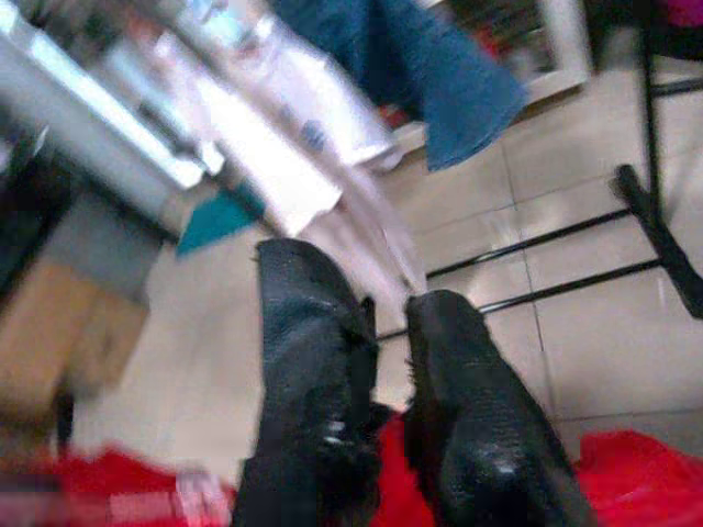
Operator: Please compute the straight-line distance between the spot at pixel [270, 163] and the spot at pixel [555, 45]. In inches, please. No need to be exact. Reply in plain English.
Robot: 34 inches
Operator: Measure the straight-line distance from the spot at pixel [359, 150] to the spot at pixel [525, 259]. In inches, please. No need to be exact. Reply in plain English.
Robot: About 24 inches, straight-line.
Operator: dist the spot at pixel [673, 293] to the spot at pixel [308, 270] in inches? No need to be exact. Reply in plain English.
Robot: ~39 inches
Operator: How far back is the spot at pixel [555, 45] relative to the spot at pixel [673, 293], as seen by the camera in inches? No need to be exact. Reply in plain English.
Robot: Around 9 inches deeper.
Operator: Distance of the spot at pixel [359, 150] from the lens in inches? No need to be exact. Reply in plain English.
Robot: About 23 inches from the camera.
